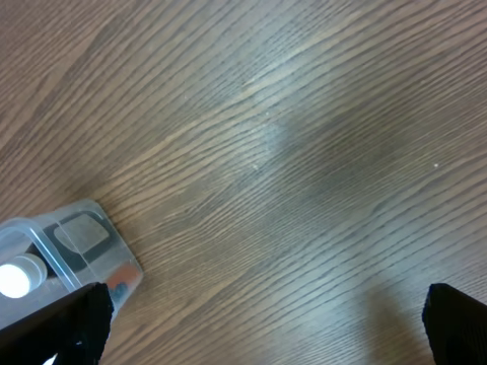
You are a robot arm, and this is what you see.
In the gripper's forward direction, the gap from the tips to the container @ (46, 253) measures 14.4 centimeters.
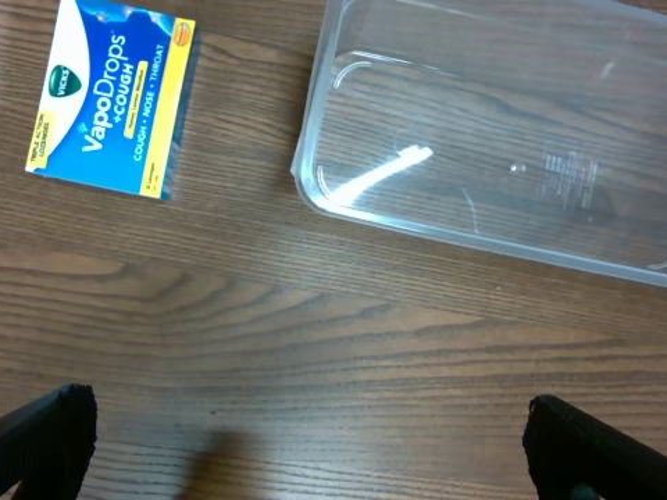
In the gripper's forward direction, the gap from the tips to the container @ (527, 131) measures 26.0 centimeters.
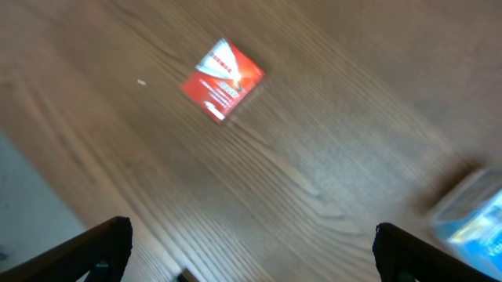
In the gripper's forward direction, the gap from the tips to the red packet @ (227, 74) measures 25.6 centimeters.
